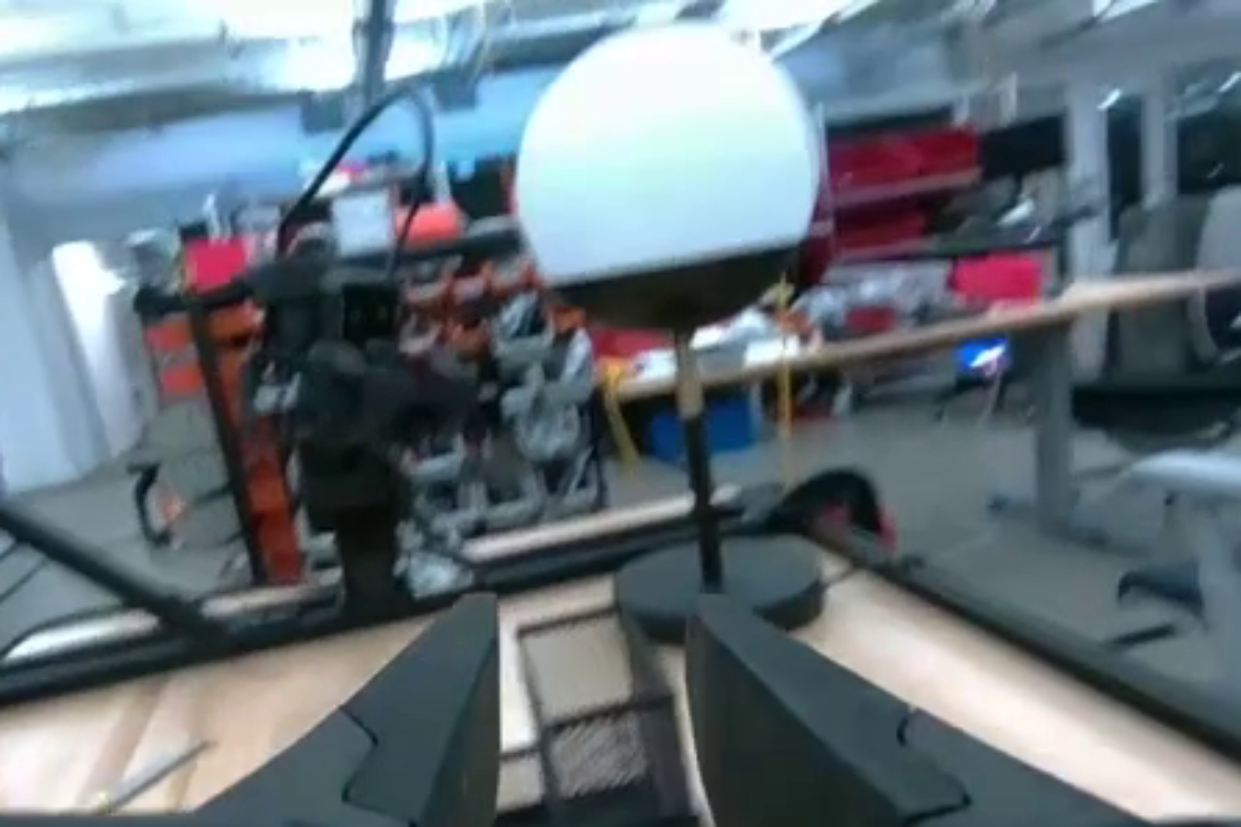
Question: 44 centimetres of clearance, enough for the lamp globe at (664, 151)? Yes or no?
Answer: yes

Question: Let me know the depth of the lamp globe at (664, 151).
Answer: 53.3 centimetres

